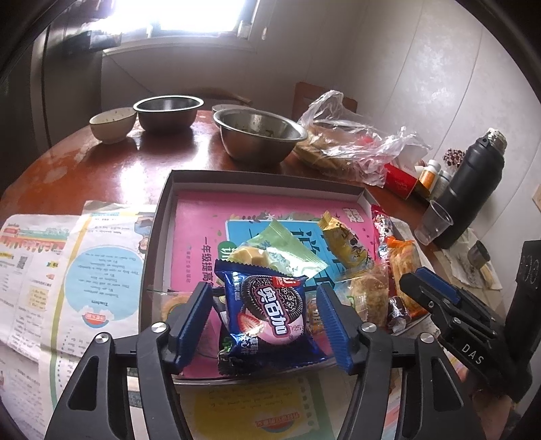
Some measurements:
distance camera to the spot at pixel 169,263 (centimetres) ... 17.6
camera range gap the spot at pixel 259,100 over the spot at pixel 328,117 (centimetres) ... 74.8
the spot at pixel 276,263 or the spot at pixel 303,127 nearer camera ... spot at pixel 276,263
